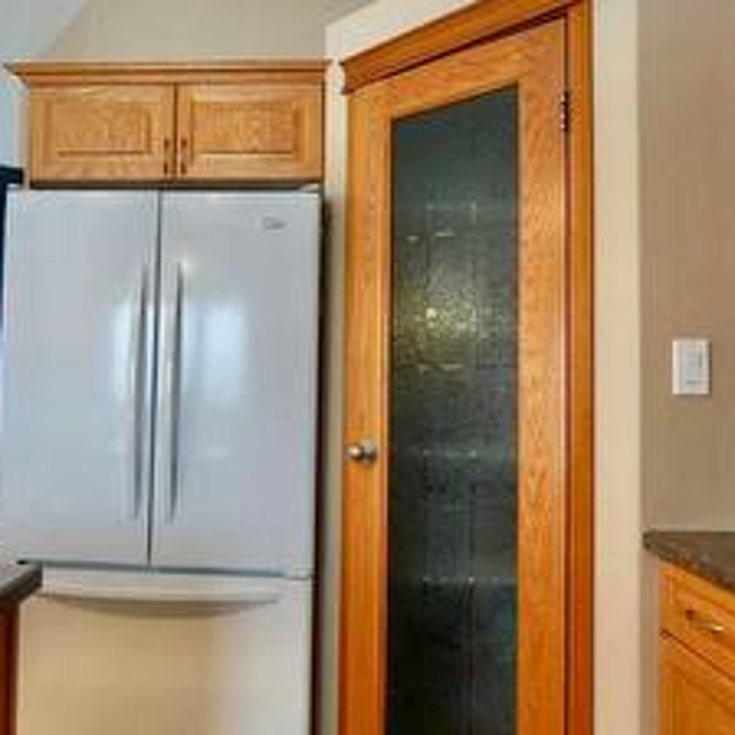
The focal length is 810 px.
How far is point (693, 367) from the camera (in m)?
1.62
